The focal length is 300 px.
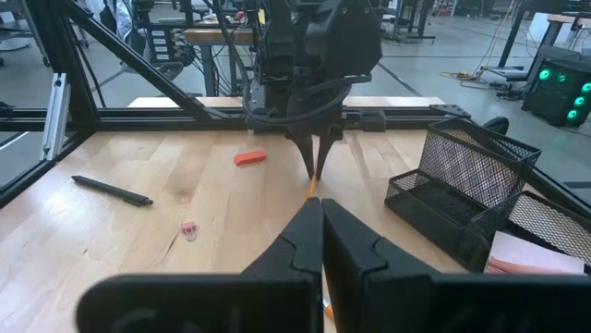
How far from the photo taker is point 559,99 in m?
2.77

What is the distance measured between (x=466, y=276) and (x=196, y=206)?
1.239ft

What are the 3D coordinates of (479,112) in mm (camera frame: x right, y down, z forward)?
(1842, -533, 2976)

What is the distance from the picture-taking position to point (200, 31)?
5.647 ft

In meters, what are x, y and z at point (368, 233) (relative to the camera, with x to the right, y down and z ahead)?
(0.019, 0.017, 0.075)

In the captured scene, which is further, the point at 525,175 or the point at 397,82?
the point at 397,82

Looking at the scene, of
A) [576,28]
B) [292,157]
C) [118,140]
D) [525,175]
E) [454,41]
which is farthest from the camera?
[454,41]

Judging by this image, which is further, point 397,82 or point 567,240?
point 397,82

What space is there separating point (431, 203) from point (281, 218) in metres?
0.18

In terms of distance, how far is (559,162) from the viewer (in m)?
2.17

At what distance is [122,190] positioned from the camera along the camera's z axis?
399mm

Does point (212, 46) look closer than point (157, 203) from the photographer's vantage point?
No

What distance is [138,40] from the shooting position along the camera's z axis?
195.4cm

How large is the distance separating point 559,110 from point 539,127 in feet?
0.98

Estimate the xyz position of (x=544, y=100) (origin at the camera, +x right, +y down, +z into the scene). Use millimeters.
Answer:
(2449, -643, 2925)

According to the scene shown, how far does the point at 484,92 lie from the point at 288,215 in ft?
12.97

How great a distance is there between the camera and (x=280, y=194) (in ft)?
1.33

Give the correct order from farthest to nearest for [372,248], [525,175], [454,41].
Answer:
[454,41] > [525,175] > [372,248]

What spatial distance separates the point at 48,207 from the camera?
37.7 centimetres

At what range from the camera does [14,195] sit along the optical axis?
405 mm

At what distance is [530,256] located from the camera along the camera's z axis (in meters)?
0.29

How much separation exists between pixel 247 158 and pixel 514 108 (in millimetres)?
3532

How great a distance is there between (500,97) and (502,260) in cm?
382.1
